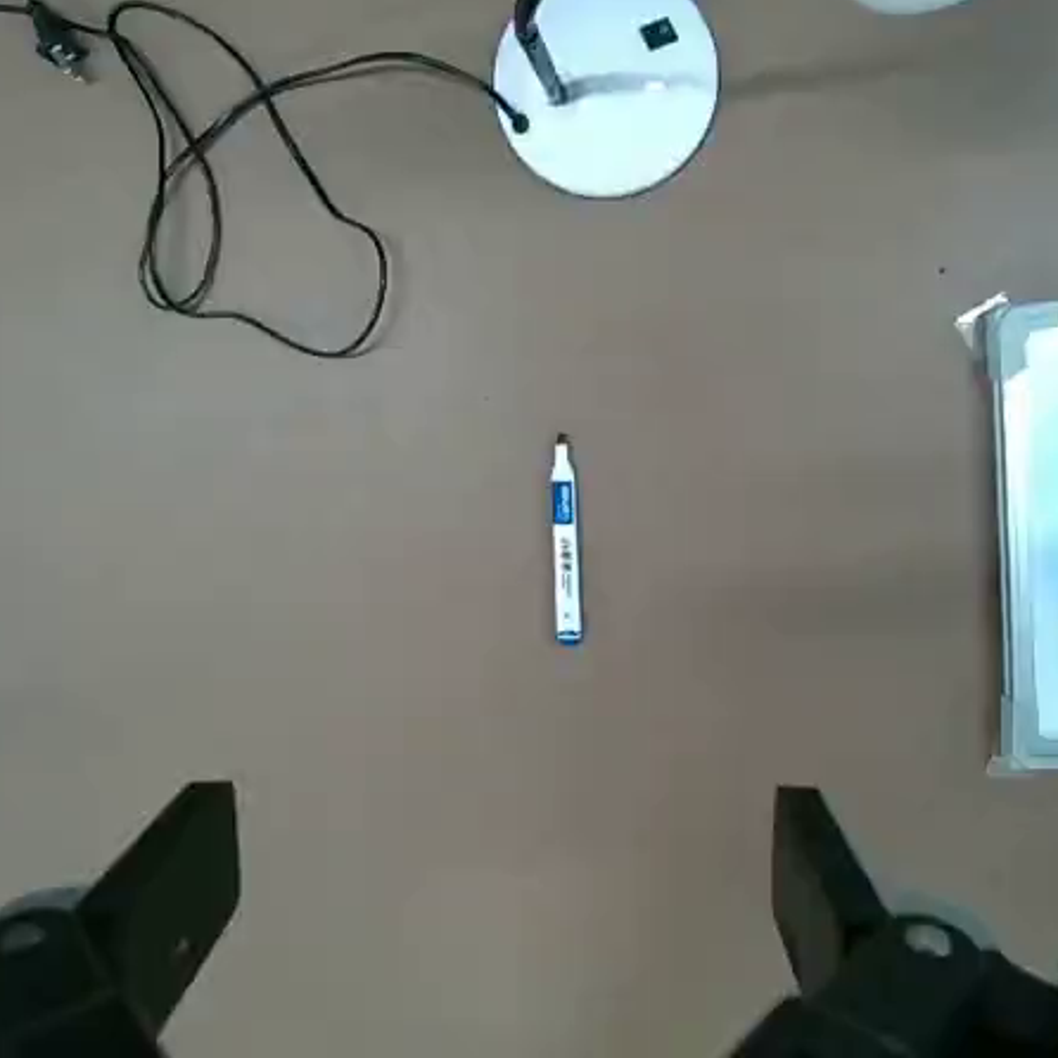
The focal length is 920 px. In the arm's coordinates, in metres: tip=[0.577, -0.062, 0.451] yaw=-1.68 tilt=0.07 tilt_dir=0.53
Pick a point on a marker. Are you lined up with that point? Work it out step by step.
Marker: pixel (563, 475)
Spot straight below the gripper: (585, 528)
Error right in the image ≈ -0.014 m
Error up in the image ≈ 0.036 m
Image right, in the arm's axes = (cos(yaw), sin(yaw)) = (cos(-1.68), sin(-1.68)) = (-0.109, -0.994)
Image up, in the arm's axes = (-sin(yaw), cos(yaw)) = (0.994, -0.109)
Move = error right * image right + error up * image up = -0.014 * (-0.109, -0.994) + 0.036 * (0.994, -0.109) = (0.037, 0.010) m
Goal = tip + move = (0.577, -0.062) + (0.037, 0.010) = (0.614, -0.052) m
Distance to move = sqrt(0.037^2 + 0.010^2) = 0.038 m
Lined up (within 0.02 m)? 0.038 >= 0.02, so no
